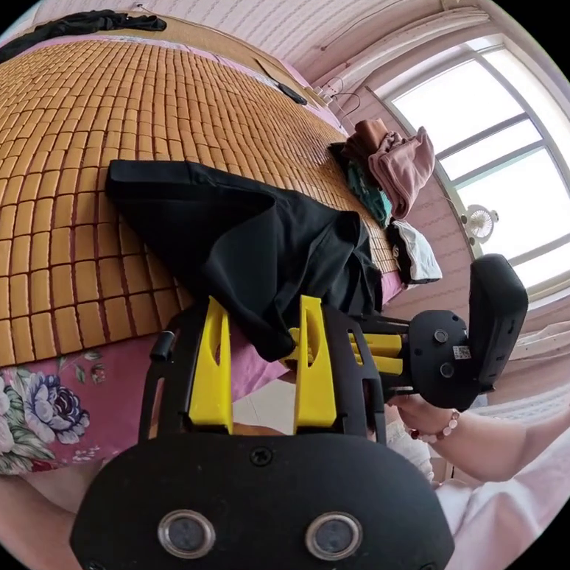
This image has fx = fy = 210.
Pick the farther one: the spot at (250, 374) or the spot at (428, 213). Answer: the spot at (428, 213)
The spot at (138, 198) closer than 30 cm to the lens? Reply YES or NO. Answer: YES
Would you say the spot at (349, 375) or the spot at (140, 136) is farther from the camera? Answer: the spot at (140, 136)
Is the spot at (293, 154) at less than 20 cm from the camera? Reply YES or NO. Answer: NO
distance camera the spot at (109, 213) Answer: about 16.8 cm
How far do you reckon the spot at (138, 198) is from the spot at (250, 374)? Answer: about 24.3 cm
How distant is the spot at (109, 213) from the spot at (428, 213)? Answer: about 198.4 cm
